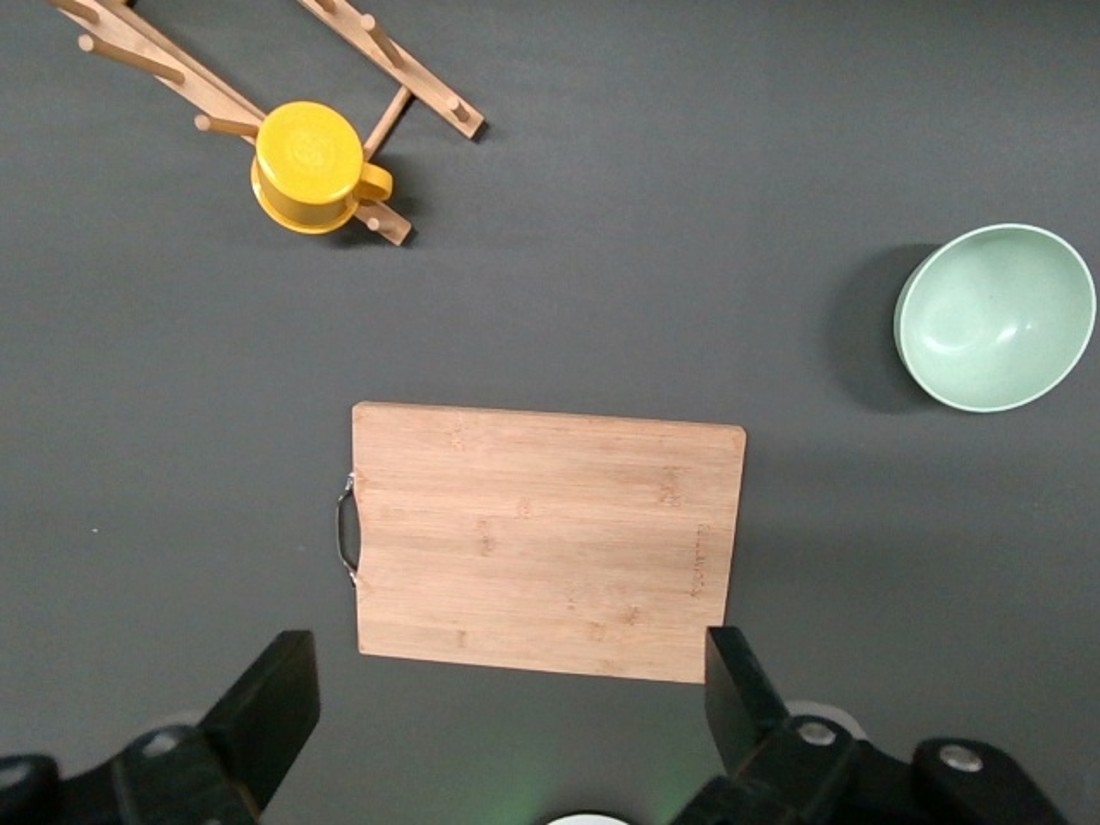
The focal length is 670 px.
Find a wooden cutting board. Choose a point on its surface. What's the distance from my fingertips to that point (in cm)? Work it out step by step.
Where the fingertips would meet: at (513, 671), depth ≈ 16.4 cm
Wooden cutting board: at (537, 540), depth ≈ 58.0 cm
Ahead = object depth − fingertip depth = 58.0 − 16.4 = 41.6 cm
Right of the fingertips ≈ -0.5 cm
Down from the fingertips ≈ 4.3 cm
Straight-line distance = √(ahead² + right² + down²) = √(41.6² + (-0.5)² + 4.3²) = 41.8 cm
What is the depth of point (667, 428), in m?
0.551
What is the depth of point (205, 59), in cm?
52.2
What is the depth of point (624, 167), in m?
0.520
